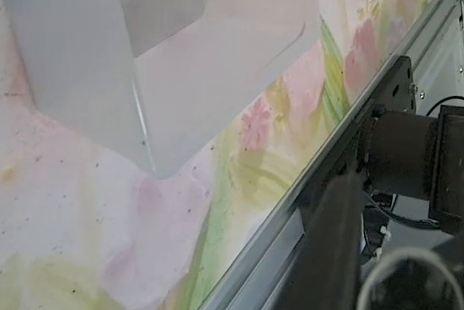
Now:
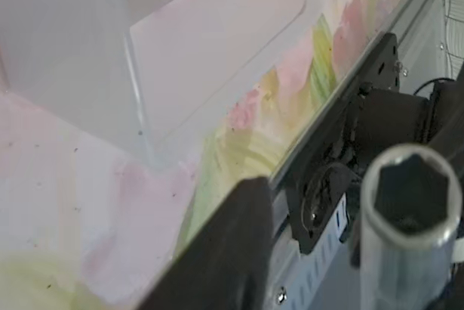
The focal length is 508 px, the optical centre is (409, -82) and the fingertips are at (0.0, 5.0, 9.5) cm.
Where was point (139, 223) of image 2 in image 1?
[156, 236]
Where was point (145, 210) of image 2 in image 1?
[162, 224]
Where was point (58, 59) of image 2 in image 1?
[76, 81]
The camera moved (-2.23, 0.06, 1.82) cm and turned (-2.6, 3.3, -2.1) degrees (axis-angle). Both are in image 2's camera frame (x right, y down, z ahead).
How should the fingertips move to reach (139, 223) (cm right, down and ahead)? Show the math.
Same point in image 1: (156, 236)
Lens distortion: small
With the camera's turn undone = (156, 236) rotated by (2.6, -3.3, 2.1) degrees = (115, 204)
Shift in x = 115 - 139 = -24 px
Pixels from centre = 115 - 409 = -294 px
Depth = (focal length * move right - pixels from centre * move ahead) / shift = (508 * (-2.23) - (-294) * 1.82) / (-24) = (-1132.84 - (-535.08)) / (-24) = -597.76 / (-24) = 24.9 cm
Right of the camera: about -13.3 cm
Down from the camera: about 14.0 cm
From the fingertips = (right, down, depth) - fingertips = (-13.3, 14.0, 24.9) - (0.0, 5.0, 9.5) = (-13.3, 9.0, 15.4) cm
Between the fingers? no
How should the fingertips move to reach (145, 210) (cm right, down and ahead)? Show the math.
Same point in image 1: (162, 224)
Lens distortion: small
With the camera's turn undone = (162, 224) rotated by (2.6, -3.3, 2.1) degrees = (121, 192)
Shift in x = 121 - 145 = -24 px
Pixels from centre = 121 - 409 = -288 px
Depth = (focal length * move right - pixels from centre * move ahead) / shift = (508 * (-2.23) - (-288) * 1.82) / (-24) = (-1132.84 - (-524.16)) / (-24) = -608.68 / (-24) = 25.4 cm
Right of the camera: about -13.2 cm
Down from the camera: about 13.7 cm
From the fingertips = (right, down, depth) - fingertips = (-13.2, 13.7, 25.4) - (0.0, 5.0, 9.5) = (-13.2, 8.7, 15.9) cm
Between the fingers? no
